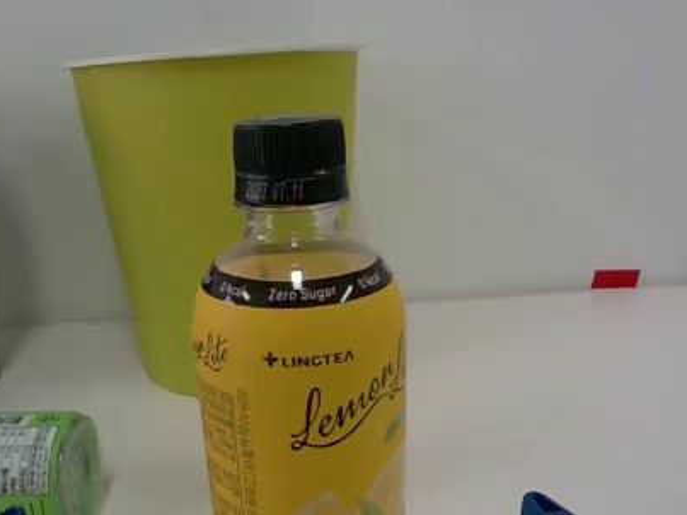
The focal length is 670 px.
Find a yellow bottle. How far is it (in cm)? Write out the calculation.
Location: (302, 452)
Edge pixels: (203, 435), (404, 435)
Apparent size = 404 - 203 = 201 px
Real size: about 5.9 cm
Distance from the camera = focal length * real size / apparent size = 670 * 5.9 / 201 = 19.7 cm
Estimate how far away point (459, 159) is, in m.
0.597
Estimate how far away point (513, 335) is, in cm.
55.7
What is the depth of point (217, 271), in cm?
18.5
